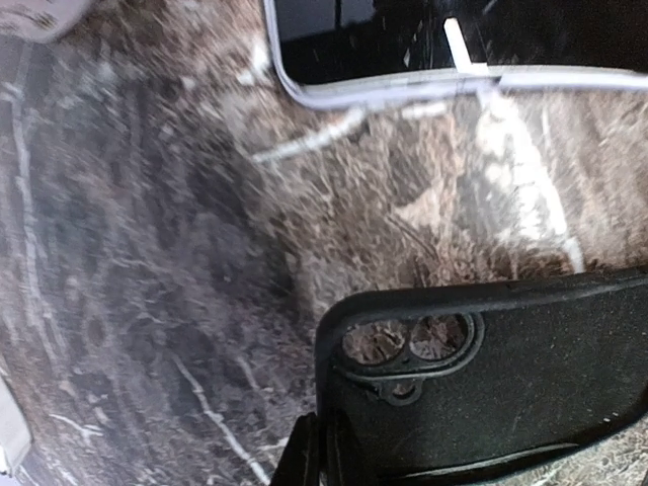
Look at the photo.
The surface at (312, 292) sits 0.125 meters from the camera.
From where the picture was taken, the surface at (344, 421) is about 0.082 meters away.
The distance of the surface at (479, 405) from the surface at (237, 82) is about 0.137 meters.
